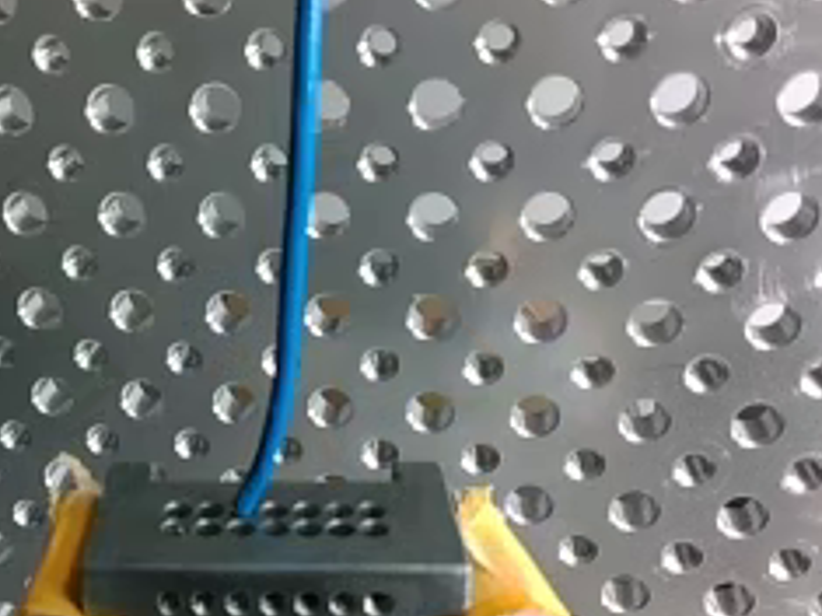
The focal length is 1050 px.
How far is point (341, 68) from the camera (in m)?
0.19
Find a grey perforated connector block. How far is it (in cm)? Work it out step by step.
Location: (348, 558)
Opposite edges: (85, 553), (462, 549)
Apparent span = √((462 − 85)² + (553 − 549)²) = 377 px
Actual span ≈ 3.9 cm
Depth = focal length × actual span ÷ apparent span = 1050 × 3.9 ÷ 377 = 10.9 cm
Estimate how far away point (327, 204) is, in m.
0.20
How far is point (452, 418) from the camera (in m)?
0.21
